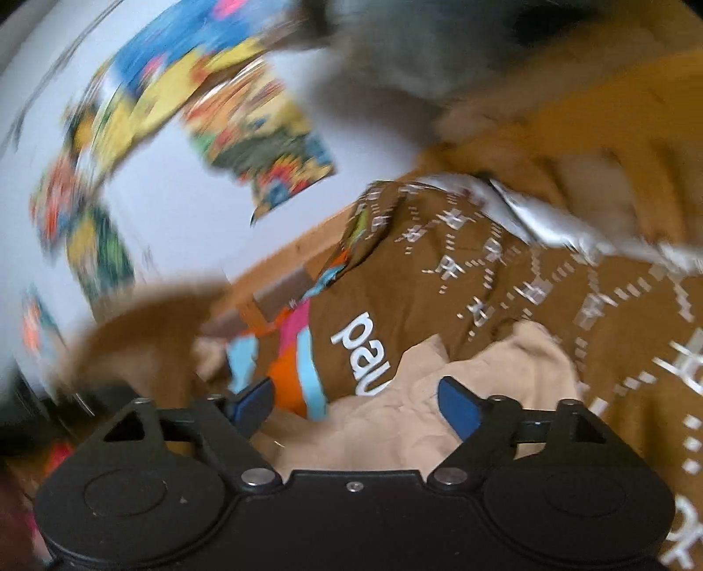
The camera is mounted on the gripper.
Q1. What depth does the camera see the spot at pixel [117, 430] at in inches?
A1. About 2.6 inches.

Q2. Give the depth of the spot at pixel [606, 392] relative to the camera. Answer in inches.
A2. About 4.8 inches.

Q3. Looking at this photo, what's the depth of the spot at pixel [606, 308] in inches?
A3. About 6.2 inches.

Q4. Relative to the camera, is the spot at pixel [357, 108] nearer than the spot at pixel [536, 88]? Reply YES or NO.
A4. NO.

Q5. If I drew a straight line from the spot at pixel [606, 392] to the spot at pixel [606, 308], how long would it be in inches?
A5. About 2.5 inches.

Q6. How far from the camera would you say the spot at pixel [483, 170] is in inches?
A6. About 18.5 inches.

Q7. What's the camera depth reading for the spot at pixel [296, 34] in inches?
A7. About 17.1 inches.

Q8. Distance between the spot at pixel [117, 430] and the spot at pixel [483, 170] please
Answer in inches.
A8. About 21.5 inches.

